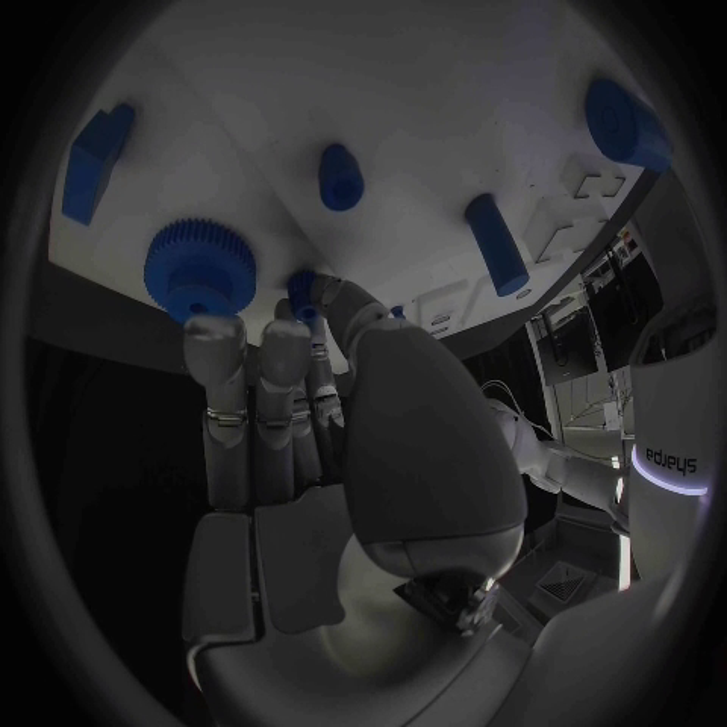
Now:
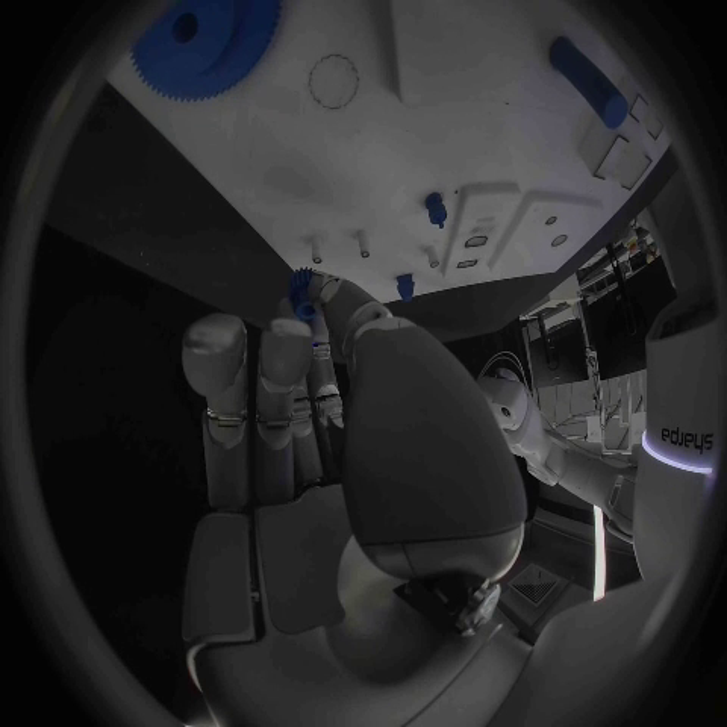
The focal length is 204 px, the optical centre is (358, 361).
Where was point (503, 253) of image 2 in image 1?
[470, 317]
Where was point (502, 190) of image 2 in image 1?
[452, 289]
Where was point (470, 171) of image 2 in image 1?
[420, 288]
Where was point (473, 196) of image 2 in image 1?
[425, 303]
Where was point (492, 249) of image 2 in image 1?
[460, 315]
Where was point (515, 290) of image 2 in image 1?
[498, 324]
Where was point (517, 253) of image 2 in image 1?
[485, 311]
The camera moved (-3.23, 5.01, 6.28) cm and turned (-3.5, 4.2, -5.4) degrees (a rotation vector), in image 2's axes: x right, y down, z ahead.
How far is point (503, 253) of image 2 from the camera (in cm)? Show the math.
In image 1: (470, 317)
Lens distortion: too large to triangulate
Depth by eye ≈ 18.5 cm
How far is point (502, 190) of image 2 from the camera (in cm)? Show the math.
In image 1: (452, 289)
Lens distortion: too large to triangulate
Depth by eye ≈ 11.3 cm
